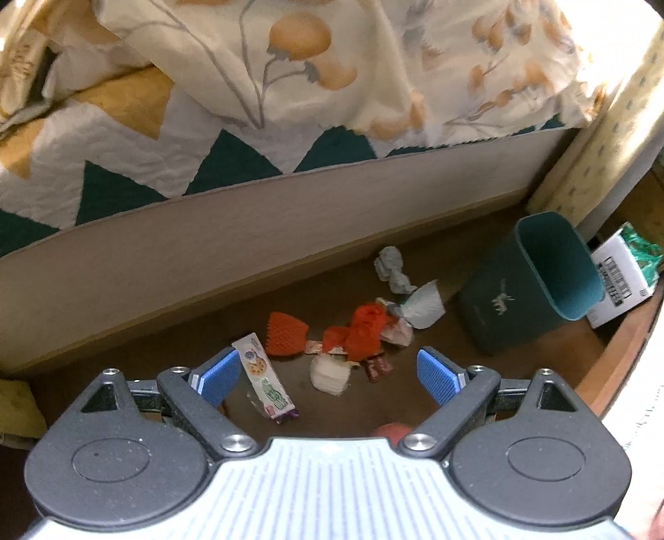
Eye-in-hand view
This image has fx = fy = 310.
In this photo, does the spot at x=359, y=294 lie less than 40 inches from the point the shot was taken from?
Yes.
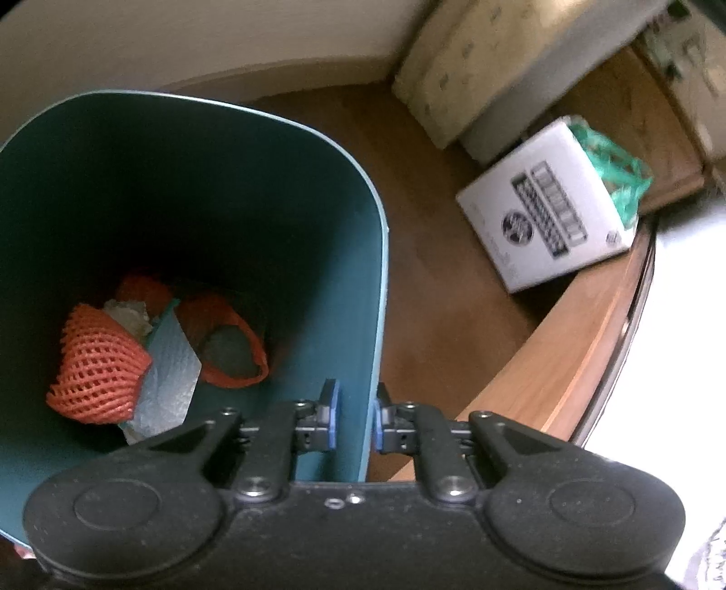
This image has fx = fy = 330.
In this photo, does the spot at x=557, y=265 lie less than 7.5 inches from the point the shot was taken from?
No.
